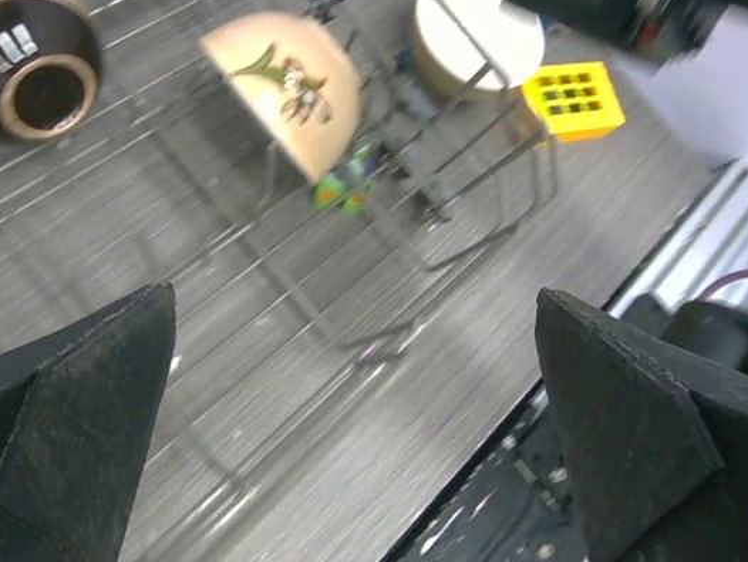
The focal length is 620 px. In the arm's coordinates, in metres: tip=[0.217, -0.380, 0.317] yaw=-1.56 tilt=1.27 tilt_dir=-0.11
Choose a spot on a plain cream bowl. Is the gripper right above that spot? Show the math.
Plain cream bowl: at (504, 27)
Going straight down, the gripper lands at: (210, 404)
Error right in the image ≈ 0.212 m
Error up in the image ≈ 0.310 m
Image right, in the arm's axes = (cos(yaw), sin(yaw)) = (cos(-1.56), sin(-1.56)) = (0.011, -1.000)
Image up, in the arm's axes = (-sin(yaw), cos(yaw)) = (1.000, 0.011)
Move = error right * image right + error up * image up = 0.212 * (0.011, -1.000) + 0.310 * (1.000, 0.011) = (0.312, -0.209) m
Goal = tip + move = (0.217, -0.380) + (0.312, -0.209) = (0.529, -0.589) m
Distance to move = sqrt(0.312^2 + (-0.209)^2) = 0.376 m
Lined up (within 0.02 m)? 0.376 >= 0.02, so no
